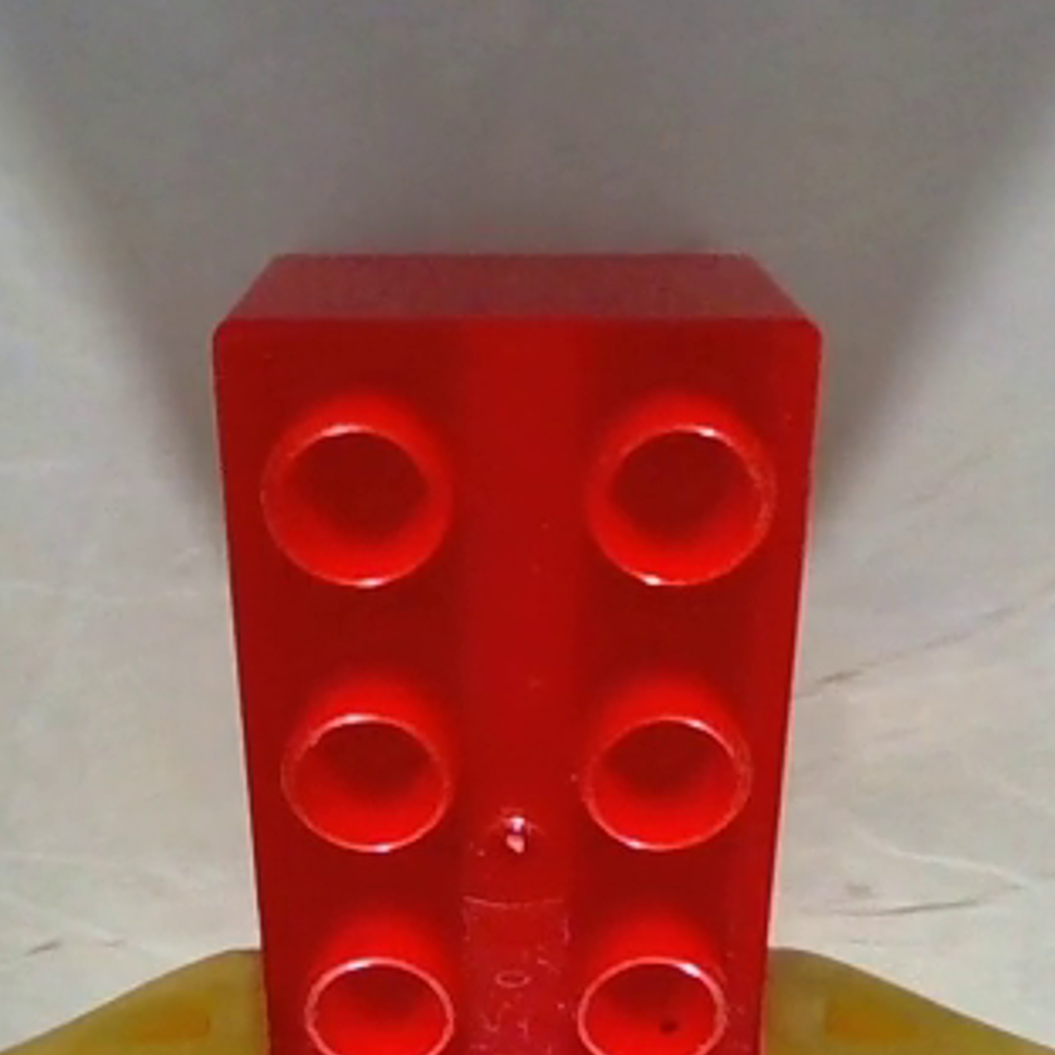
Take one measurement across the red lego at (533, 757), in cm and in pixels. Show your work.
Actual size ≈ 3.0 cm
Edges: (248, 757), (782, 757)
Size in the image = 782 - 248 = 534 px
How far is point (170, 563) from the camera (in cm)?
9.6
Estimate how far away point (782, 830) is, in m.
0.105
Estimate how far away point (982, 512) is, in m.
0.096
